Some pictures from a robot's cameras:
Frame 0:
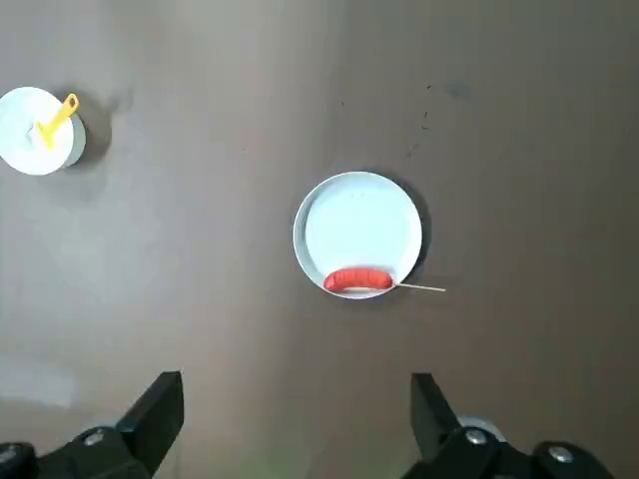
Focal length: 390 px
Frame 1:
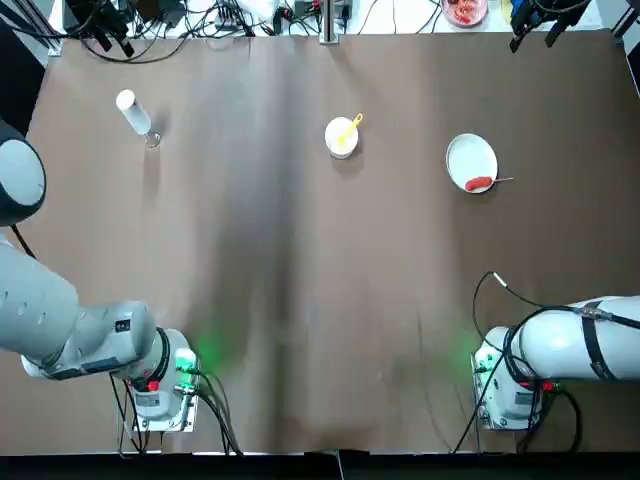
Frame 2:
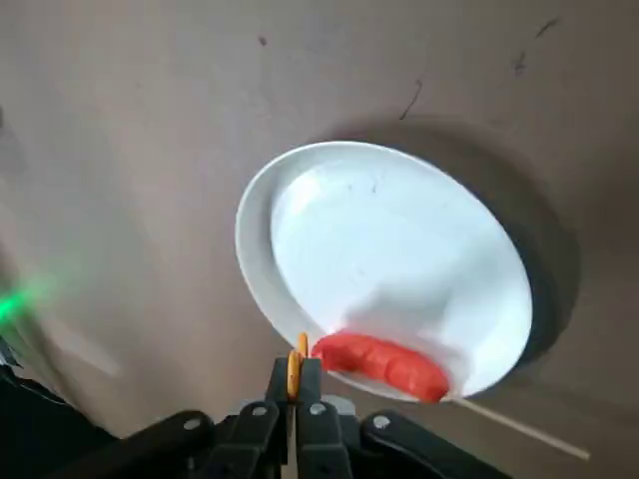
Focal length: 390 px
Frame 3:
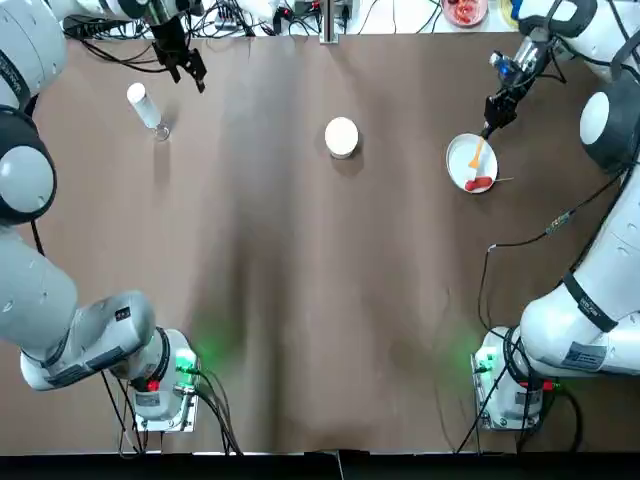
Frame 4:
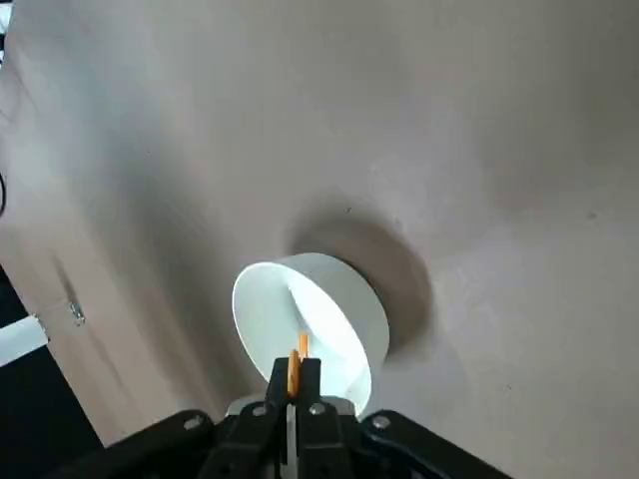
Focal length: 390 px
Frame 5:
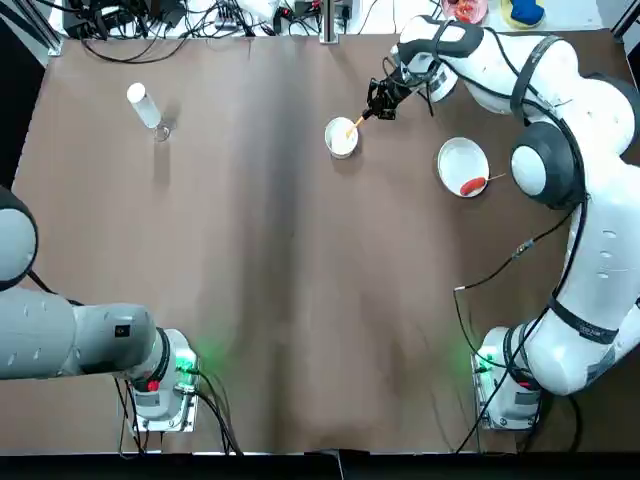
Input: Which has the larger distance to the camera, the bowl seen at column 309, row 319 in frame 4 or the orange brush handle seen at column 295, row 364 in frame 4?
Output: the bowl
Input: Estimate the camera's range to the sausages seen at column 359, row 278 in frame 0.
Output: 55.1 cm
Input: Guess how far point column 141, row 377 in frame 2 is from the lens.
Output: 56.2 cm
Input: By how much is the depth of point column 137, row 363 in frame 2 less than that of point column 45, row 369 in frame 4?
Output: 51.5 cm
